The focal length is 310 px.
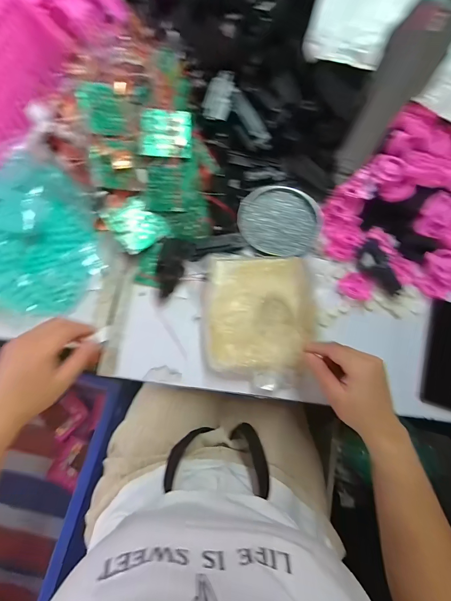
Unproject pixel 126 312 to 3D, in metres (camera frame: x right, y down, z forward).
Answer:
(-0.161, 0.019, 0.500)

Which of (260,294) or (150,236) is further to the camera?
(150,236)

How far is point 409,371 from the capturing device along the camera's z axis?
47.8 cm

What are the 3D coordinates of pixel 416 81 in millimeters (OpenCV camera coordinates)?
(157, -180, 255)

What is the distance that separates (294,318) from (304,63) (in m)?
0.425

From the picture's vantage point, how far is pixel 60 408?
1044 mm

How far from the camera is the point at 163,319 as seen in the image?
1.627ft

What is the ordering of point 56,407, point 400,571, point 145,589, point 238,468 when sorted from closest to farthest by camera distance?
point 145,589, point 400,571, point 238,468, point 56,407

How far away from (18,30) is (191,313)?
54.6 centimetres

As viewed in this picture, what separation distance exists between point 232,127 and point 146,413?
20.60 inches

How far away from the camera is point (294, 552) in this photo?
0.852 ft

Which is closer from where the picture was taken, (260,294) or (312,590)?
(312,590)

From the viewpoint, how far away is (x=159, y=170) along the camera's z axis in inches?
19.47

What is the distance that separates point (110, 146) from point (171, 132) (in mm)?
98

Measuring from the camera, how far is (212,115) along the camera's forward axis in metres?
0.521

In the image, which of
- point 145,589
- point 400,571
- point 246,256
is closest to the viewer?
point 145,589

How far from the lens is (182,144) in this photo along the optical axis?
0.497 m

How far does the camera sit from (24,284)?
18.19 inches

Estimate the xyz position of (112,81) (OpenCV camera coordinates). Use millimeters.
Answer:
(-173, -336, 474)

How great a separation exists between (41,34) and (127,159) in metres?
0.299

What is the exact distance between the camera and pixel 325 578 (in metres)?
0.246

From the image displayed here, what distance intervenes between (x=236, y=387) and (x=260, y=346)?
73 mm

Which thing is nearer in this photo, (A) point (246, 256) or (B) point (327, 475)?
(A) point (246, 256)
